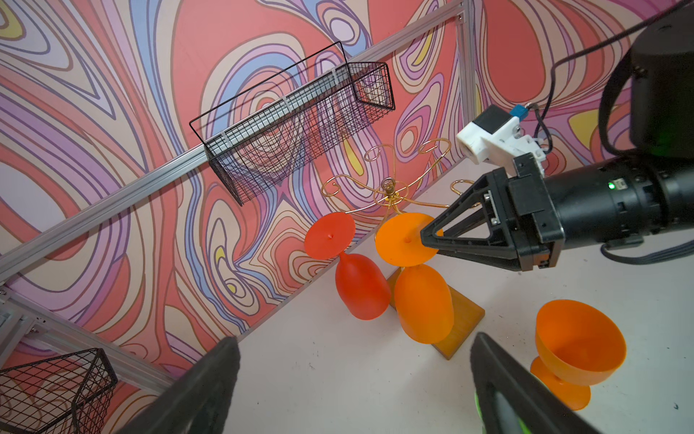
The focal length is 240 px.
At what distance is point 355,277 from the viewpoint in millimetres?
364

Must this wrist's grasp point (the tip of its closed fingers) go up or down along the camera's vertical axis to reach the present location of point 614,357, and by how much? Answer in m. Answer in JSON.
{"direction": "down", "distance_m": 0.107}

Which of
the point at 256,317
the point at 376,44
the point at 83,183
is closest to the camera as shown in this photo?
the point at 83,183

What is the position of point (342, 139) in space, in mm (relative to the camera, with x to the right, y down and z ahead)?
(-18, -193, 677)

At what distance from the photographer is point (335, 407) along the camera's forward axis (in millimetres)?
488

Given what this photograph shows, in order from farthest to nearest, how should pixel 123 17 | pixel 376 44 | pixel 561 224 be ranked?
pixel 376 44 > pixel 123 17 > pixel 561 224

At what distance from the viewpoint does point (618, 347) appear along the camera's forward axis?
28.3 cm

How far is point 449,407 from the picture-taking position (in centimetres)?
42.5

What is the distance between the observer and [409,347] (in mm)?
519

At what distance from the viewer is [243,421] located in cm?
53.6

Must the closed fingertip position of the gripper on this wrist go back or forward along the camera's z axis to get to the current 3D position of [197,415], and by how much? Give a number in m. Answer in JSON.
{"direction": "back", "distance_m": 0.019}

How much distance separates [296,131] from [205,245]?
1.157 ft

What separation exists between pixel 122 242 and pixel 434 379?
0.690 m

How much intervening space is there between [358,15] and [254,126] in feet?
1.198

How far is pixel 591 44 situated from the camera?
0.527 meters

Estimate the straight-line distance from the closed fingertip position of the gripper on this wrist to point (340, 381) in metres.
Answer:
0.514

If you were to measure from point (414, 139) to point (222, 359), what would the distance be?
822 millimetres

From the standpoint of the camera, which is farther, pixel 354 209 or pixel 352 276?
pixel 354 209

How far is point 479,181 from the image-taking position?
213 millimetres

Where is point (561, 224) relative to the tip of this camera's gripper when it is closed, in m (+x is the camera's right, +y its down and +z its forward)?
(0.148, -0.044, 0.073)

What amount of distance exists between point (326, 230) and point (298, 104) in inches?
13.53

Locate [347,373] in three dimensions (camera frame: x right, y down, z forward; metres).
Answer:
(-0.004, 0.325, 0.526)

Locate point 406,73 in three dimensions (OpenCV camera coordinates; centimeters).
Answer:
(16.7, -38.2, 71.1)

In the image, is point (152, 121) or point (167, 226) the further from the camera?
point (167, 226)

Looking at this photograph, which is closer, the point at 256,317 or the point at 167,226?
the point at 167,226

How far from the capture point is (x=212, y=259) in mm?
623

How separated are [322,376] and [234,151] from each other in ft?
1.696
